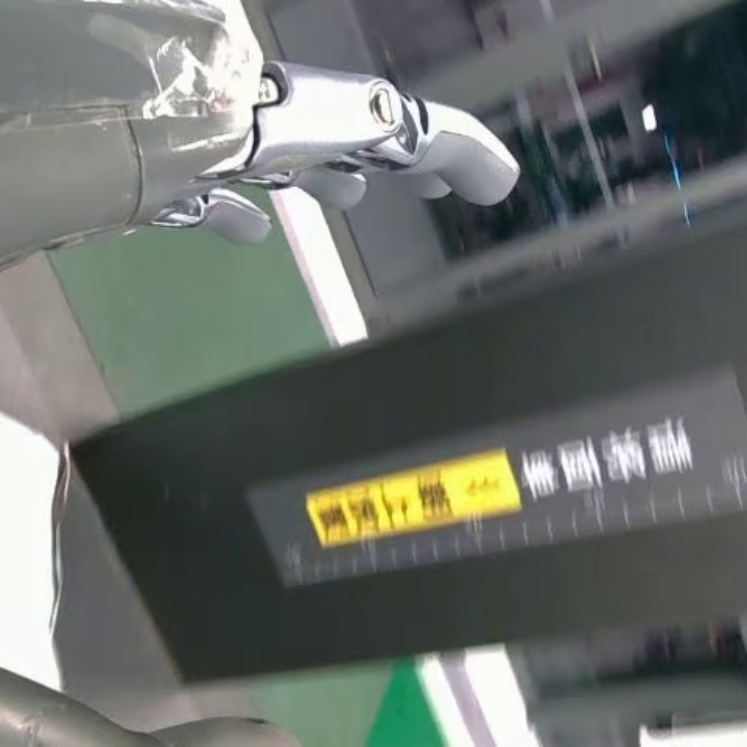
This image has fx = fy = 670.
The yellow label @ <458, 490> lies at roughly 0.276 meters from the camera.
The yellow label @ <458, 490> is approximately 0.026 meters in width.
